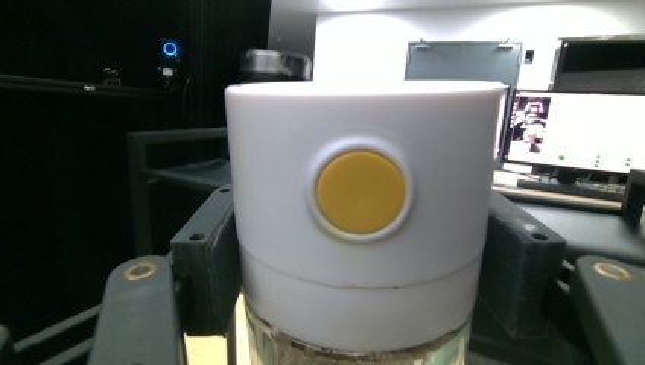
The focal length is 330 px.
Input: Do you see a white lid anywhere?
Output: yes
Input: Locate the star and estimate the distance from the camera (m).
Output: I'd need a view that shows the star, and this one doesn't.
